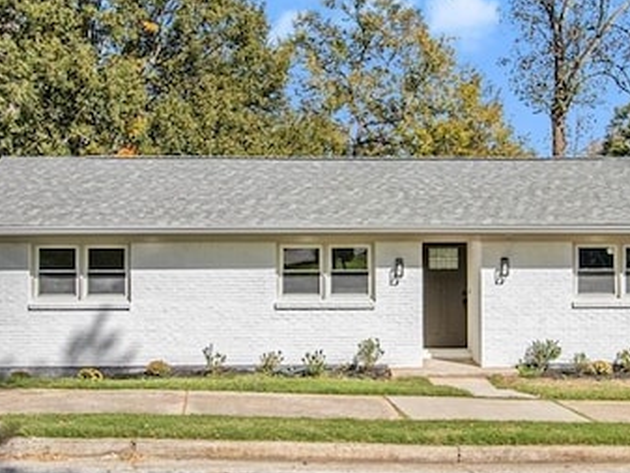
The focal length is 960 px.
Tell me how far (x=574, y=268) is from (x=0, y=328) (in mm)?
10086

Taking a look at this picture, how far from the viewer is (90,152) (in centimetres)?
2636

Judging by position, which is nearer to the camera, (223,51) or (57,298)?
(57,298)

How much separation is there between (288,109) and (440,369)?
19540 millimetres

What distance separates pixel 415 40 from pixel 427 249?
67.2 feet

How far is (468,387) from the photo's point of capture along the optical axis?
14731 millimetres

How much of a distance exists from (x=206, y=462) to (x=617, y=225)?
403 inches

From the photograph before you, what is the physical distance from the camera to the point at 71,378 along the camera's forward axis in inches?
630

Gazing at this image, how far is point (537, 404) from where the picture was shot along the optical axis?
12.6 m

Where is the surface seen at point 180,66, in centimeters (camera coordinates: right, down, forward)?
(-414, -525, 2975)

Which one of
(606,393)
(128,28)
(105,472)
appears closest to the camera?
(105,472)

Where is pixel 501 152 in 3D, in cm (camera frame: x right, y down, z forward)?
(733, -330, 3737)

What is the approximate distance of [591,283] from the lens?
17329 mm

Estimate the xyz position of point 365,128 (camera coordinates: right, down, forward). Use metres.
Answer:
(2.00, -4.29, 37.92)

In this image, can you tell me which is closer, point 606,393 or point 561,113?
point 606,393

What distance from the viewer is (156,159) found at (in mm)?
20423

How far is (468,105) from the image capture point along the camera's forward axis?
3706 cm

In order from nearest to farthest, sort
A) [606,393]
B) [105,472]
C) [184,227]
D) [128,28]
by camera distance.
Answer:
[105,472] → [606,393] → [184,227] → [128,28]

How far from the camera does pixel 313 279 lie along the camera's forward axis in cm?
1715

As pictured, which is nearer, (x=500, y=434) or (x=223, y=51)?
(x=500, y=434)

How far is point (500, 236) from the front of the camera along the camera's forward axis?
17.0 meters

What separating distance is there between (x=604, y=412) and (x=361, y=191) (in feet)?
25.0

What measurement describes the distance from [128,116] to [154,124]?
1409 millimetres
